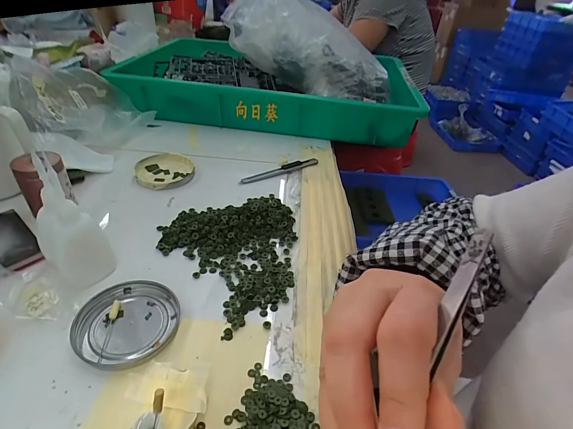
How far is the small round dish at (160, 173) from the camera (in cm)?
46.4
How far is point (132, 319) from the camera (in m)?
0.271
